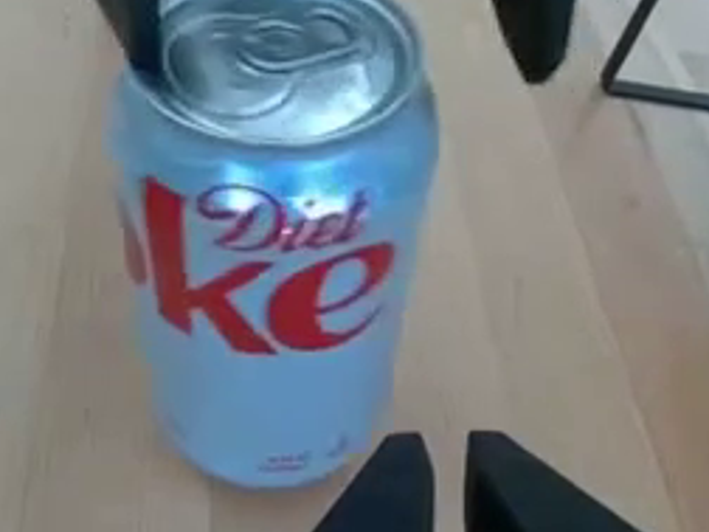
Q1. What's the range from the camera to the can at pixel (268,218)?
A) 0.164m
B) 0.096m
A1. A

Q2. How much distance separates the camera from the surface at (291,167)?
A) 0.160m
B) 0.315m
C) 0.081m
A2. A

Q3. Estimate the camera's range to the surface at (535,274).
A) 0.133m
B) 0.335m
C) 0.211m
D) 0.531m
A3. B

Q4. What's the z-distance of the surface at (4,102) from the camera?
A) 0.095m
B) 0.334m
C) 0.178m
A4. B

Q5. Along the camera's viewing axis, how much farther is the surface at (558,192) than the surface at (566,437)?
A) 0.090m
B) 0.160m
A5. A

